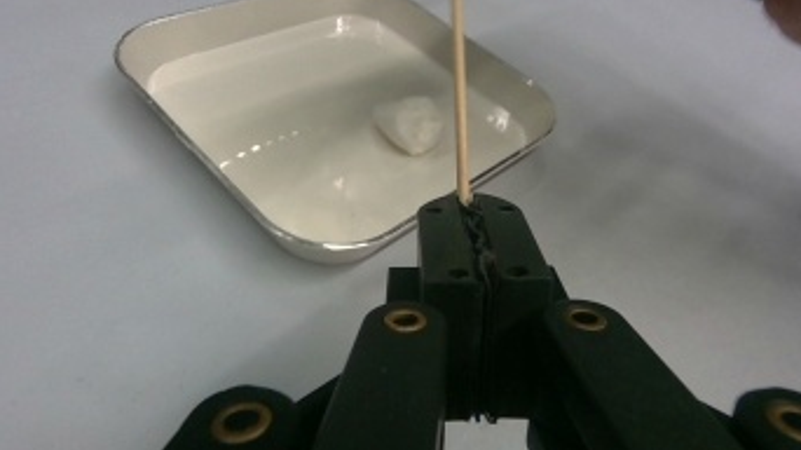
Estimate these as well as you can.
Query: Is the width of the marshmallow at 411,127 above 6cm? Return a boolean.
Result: False
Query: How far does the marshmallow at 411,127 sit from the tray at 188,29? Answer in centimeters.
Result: 11
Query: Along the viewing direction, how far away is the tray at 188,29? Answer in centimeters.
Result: 23
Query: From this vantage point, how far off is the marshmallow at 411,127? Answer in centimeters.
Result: 23
